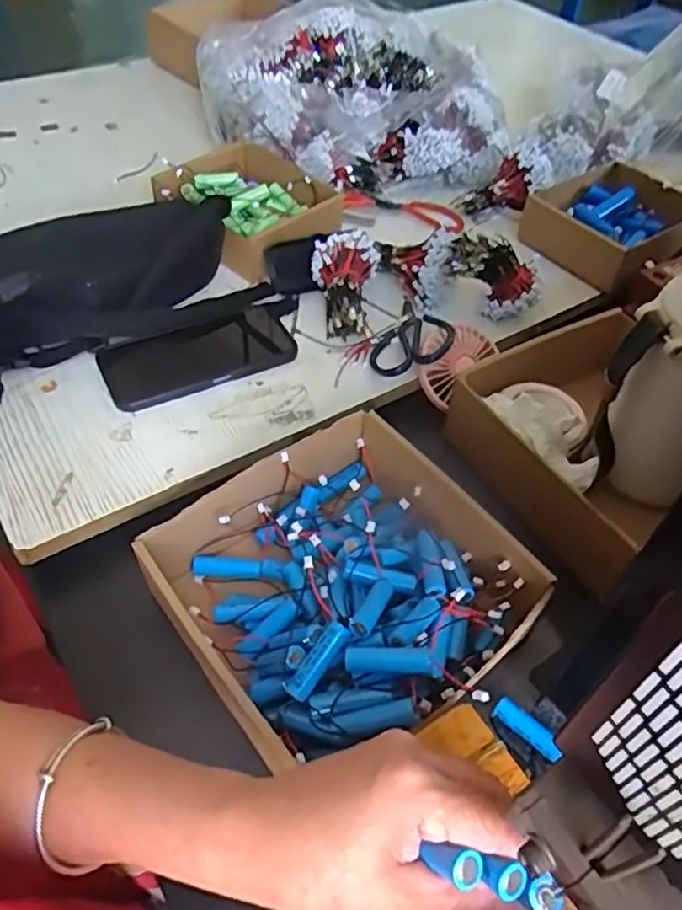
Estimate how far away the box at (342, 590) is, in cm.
44.6
